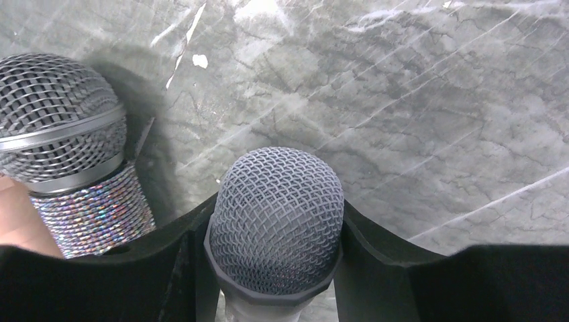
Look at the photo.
| the point at (533, 80) camera distance | 12.4 centimetres |
| the point at (500, 155) camera distance | 13.8 centimetres |
| the point at (341, 118) camera distance | 13.6 centimetres |
| the point at (60, 172) camera distance | 10.9 centimetres |
| the point at (247, 123) camera distance | 14.0 centimetres |
| the point at (396, 17) camera distance | 11.8 centimetres |
| estimated depth of the point at (174, 165) | 15.2 centimetres |
